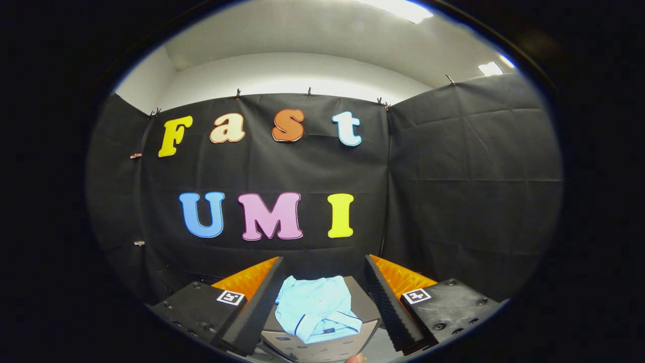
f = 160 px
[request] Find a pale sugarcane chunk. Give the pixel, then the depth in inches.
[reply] no pale sugarcane chunk visible
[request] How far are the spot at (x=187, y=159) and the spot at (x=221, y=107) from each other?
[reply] 18.6 inches
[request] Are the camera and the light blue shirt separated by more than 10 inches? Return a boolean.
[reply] true
